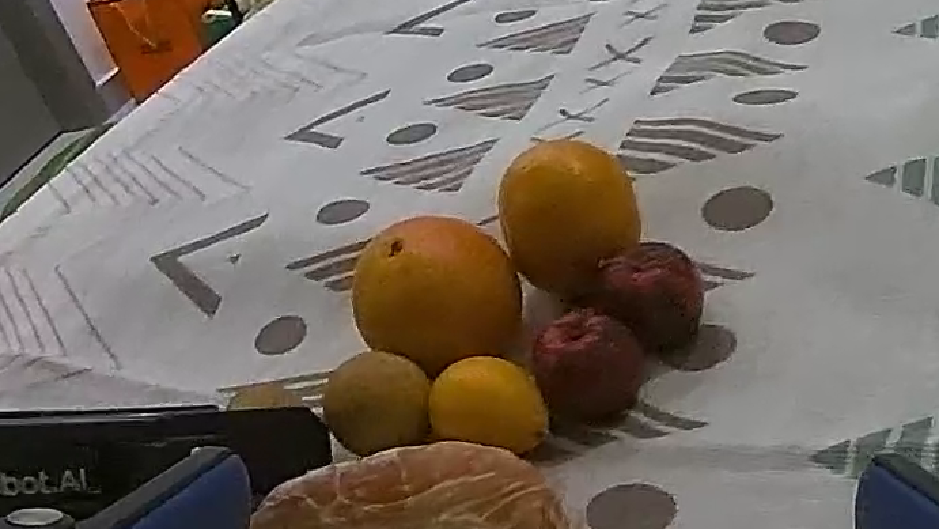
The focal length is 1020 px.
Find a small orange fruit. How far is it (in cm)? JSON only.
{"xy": [568, 211], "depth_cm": 24.3}
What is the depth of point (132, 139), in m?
0.457
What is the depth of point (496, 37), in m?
0.408
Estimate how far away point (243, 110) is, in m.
0.437
